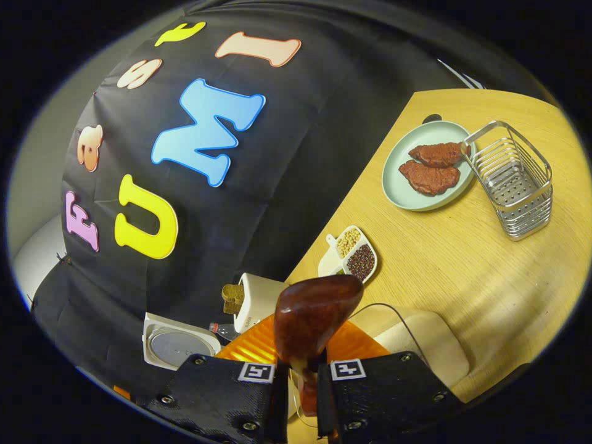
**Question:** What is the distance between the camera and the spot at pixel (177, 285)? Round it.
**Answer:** ~70 cm

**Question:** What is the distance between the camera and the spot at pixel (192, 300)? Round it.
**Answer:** ~74 cm

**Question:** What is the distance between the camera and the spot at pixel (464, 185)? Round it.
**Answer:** ~20 cm

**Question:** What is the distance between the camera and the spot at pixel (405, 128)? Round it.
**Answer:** ~41 cm

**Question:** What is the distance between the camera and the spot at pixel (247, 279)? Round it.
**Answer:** ~45 cm

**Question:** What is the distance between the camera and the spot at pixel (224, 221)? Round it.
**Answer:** ~64 cm

